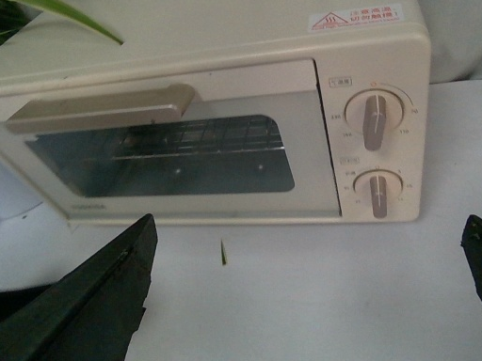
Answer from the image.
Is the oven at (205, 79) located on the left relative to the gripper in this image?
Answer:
yes
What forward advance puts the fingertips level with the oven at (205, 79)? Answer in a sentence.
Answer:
The forward distance from the fingertips along the tool axis to the oven at (205, 79) is 144 millimetres.
